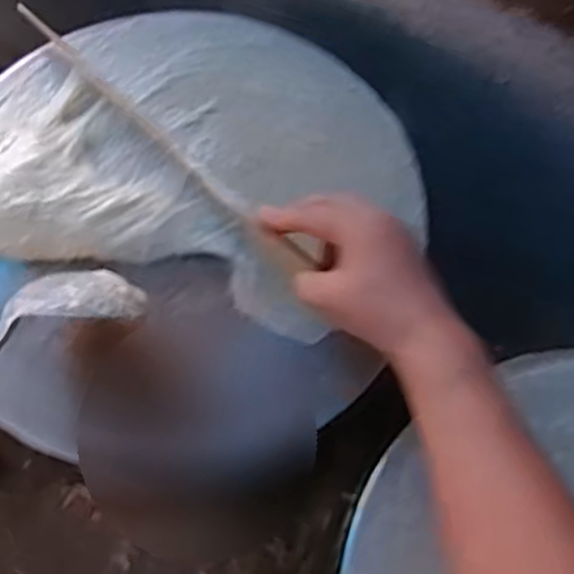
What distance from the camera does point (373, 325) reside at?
0.460m

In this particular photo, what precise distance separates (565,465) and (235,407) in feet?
0.710

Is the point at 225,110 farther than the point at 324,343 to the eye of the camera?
Yes

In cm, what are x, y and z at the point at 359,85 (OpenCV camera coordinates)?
(5.5, -16.3, 63.5)

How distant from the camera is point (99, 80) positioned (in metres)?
0.611

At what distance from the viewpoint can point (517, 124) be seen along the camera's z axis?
2.360ft

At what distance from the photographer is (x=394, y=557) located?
1.645 ft

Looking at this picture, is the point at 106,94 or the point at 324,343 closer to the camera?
the point at 324,343

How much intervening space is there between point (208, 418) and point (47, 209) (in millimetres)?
187

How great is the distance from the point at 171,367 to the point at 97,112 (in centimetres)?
21.3

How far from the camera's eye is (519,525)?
0.381 metres

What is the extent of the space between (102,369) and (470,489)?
0.254 m

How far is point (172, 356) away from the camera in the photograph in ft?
1.763

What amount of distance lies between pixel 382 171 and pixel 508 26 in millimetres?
166

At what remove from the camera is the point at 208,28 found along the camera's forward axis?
25.45 inches

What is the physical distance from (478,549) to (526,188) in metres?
0.438

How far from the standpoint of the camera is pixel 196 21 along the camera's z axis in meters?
0.651

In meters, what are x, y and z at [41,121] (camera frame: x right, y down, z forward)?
(-0.194, -0.130, 0.586)

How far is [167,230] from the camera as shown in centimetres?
55.4

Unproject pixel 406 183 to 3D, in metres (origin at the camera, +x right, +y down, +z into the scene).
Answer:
(0.086, -0.079, 0.600)
